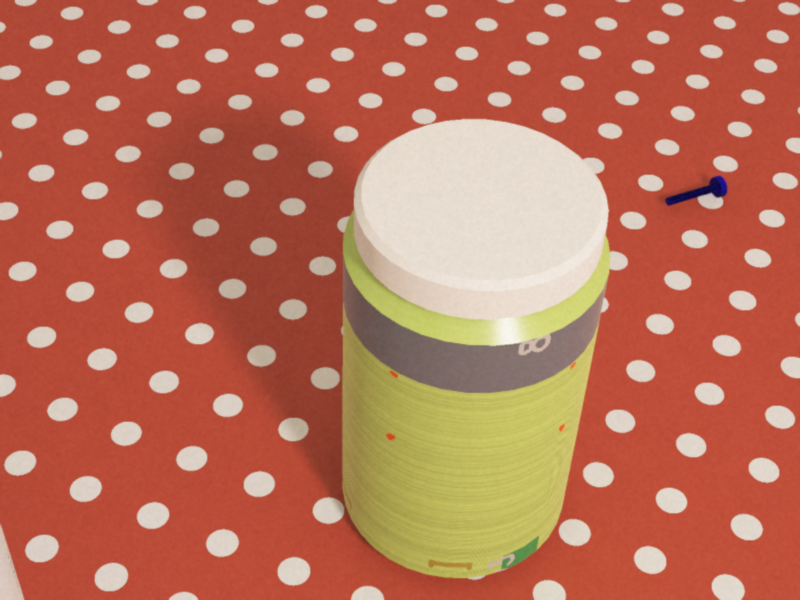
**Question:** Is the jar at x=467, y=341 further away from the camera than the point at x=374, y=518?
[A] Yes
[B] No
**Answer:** B

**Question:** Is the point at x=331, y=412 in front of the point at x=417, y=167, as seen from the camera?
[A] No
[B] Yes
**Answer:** A

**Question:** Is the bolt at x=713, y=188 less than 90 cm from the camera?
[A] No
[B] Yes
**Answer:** B

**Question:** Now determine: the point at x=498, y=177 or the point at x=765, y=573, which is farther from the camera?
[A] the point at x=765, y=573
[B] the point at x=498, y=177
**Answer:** A

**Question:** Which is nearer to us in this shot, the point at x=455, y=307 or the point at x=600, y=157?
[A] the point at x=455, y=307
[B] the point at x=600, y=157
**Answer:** A

